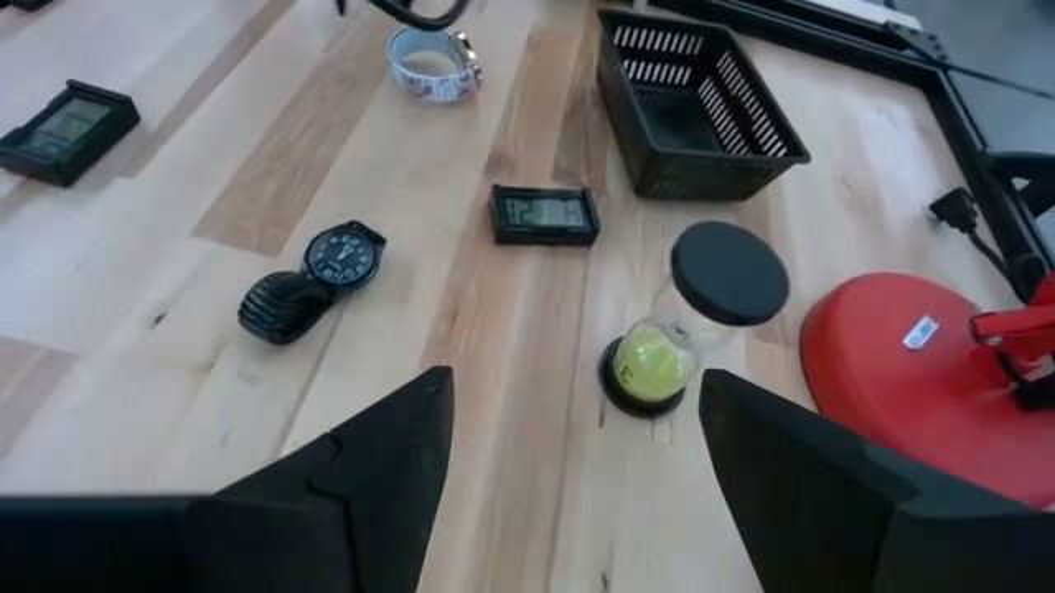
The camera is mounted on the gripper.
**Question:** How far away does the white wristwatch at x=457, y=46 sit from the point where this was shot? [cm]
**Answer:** 40.0 centimeters

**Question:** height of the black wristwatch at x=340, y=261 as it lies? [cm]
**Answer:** 2.6 centimeters

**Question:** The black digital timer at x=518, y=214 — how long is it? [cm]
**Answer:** 6.4 centimeters

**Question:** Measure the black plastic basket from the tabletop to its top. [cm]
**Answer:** 5.0 centimeters

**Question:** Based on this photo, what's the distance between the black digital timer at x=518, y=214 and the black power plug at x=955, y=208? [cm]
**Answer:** 33.9 centimeters

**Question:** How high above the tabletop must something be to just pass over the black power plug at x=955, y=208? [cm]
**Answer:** 2.6 centimeters

